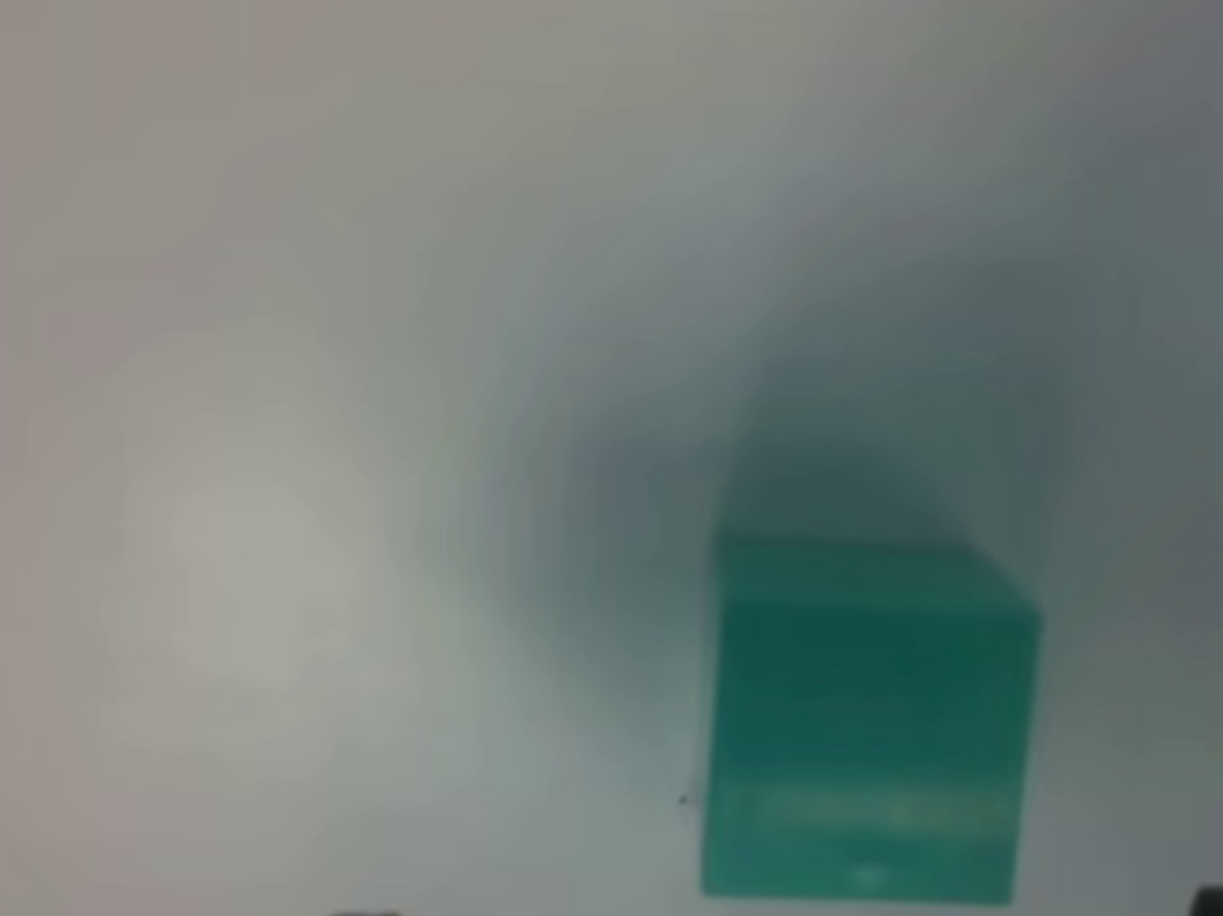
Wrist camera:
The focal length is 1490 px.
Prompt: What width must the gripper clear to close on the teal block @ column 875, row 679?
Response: ~41 mm.

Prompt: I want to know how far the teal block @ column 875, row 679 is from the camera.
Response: ~191 mm.

